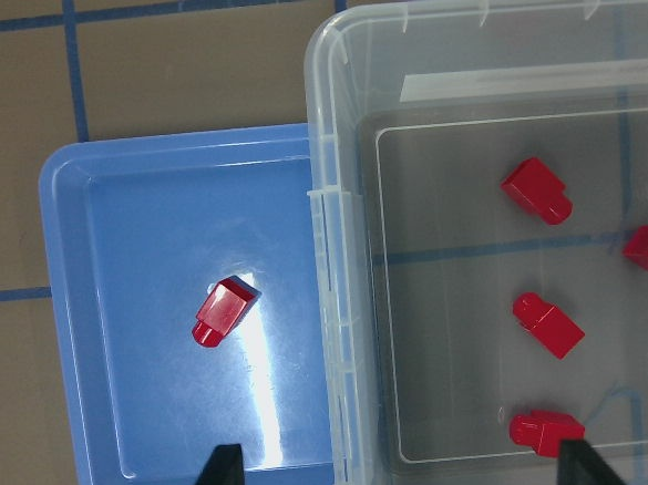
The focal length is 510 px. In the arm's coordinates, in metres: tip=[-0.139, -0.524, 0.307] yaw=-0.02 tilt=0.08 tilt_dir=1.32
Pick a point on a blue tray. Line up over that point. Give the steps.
Blue tray: pixel (153, 218)
Where the gripper would land: (369, 321)
Gap right in the image: about -0.191 m
Gap up in the image: about 0.094 m
Image right, in the arm's axes = (cos(yaw), sin(yaw)) = (cos(-0.02), sin(-0.02)) = (1.000, -0.020)
Image up, in the arm's axes = (-sin(yaw), cos(yaw)) = (0.020, 1.000)
Move = gap right * image right + gap up * image up = -0.191 * (1.000, -0.020) + 0.094 * (0.020, 1.000) = (-0.189, 0.098) m
New position = tip + move = (-0.139, -0.524) + (-0.189, 0.098) = (-0.328, -0.426) m
Distance to move = sqrt((-0.189)^2 + 0.098^2) = 0.213 m
Lined up already (within 0.02 m)? 0.213 >= 0.02, so no
